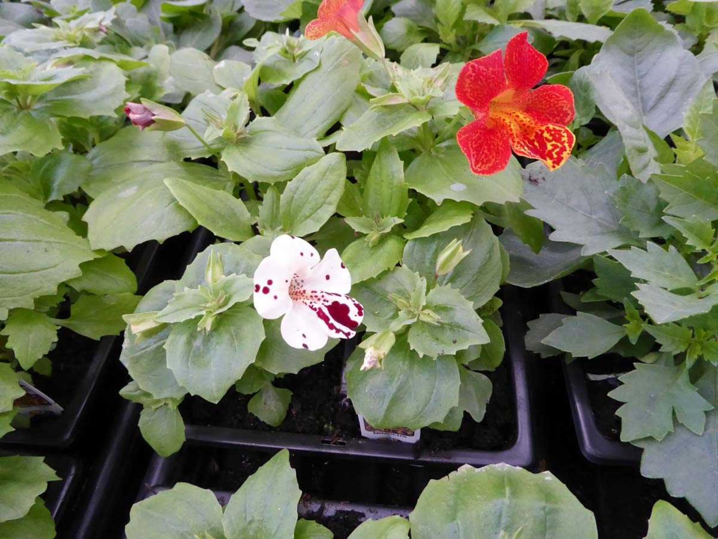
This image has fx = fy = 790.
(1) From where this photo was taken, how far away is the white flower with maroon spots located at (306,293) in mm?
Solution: 282
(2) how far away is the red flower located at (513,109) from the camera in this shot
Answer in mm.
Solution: 303
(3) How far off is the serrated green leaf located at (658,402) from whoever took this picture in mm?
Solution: 309
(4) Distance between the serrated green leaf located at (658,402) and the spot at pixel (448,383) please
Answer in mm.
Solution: 86
